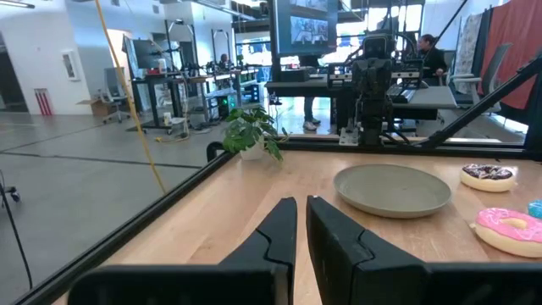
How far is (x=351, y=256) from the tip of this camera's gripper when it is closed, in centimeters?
4.8

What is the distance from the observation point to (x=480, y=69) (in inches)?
128.98

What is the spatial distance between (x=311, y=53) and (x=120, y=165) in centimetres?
244.1

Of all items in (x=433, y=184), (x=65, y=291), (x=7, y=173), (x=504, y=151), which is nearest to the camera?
(x=65, y=291)

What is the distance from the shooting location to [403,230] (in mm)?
397

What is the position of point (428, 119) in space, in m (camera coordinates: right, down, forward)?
(0.569, -0.132, 0.996)

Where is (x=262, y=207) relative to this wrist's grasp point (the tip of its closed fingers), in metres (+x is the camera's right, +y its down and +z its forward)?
(-0.030, 0.073, 0.370)

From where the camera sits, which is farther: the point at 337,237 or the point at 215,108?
the point at 215,108

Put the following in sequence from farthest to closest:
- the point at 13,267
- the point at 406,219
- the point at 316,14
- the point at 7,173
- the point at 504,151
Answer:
1. the point at 7,173
2. the point at 13,267
3. the point at 316,14
4. the point at 504,151
5. the point at 406,219

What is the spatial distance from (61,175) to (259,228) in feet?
10.89

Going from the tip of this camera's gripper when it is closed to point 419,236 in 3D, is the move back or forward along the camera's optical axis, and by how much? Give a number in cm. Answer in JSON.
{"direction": "forward", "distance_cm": 27.3}

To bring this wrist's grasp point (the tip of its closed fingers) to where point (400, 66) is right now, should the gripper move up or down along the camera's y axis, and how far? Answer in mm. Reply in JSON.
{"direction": "up", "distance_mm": 196}

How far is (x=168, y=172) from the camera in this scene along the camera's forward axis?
258.7 centimetres

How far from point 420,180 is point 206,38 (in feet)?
15.61

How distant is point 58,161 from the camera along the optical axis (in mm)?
3057

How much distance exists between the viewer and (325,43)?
1443 mm

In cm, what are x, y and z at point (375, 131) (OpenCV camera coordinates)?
(26.7, -6.1, 71.3)

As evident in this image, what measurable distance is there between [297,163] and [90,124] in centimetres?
501.1

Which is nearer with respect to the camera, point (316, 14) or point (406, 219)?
point (406, 219)

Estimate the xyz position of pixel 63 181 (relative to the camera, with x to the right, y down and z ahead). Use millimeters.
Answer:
(-1953, 248, 2532)

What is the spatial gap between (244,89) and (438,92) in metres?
3.50

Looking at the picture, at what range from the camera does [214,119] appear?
4071mm

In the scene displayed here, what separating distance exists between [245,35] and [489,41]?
11.130 ft

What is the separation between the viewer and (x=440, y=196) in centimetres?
45.7

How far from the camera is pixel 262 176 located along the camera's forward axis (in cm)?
60.9

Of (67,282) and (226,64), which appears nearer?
(67,282)

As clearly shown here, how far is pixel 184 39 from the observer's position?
3.94 m
